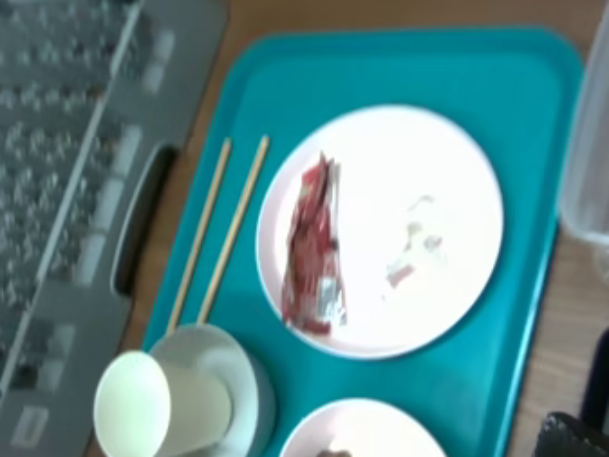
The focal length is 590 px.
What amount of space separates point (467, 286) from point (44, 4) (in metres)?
0.588

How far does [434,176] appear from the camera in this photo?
0.432 meters

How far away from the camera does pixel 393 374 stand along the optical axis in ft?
1.352

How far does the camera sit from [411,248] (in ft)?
1.397

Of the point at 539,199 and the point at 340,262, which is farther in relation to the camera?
the point at 340,262

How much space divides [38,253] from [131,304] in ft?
0.447

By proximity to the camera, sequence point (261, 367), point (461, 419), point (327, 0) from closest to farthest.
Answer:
1. point (461, 419)
2. point (261, 367)
3. point (327, 0)

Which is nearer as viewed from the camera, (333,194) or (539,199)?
(539,199)

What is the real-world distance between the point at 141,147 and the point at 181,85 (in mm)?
74

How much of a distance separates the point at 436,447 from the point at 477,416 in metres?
0.047

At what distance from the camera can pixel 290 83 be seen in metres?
0.524

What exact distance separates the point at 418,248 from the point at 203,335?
17.4cm

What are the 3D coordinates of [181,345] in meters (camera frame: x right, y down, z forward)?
(-0.098, 0.094, 0.461)

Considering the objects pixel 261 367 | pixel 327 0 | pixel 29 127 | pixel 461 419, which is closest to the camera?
pixel 461 419

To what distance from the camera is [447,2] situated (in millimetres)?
476

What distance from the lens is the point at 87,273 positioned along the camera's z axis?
1.657 feet

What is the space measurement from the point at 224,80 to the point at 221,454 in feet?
1.076

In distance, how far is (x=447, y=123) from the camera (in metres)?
0.421

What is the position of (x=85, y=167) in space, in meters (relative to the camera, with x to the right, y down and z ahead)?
(-0.187, -0.052, 0.485)

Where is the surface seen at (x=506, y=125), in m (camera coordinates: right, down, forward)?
(0.139, -0.072, 0.421)

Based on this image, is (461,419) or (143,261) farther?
(143,261)

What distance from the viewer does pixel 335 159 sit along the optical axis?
0.462 m

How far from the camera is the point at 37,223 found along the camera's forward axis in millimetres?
616
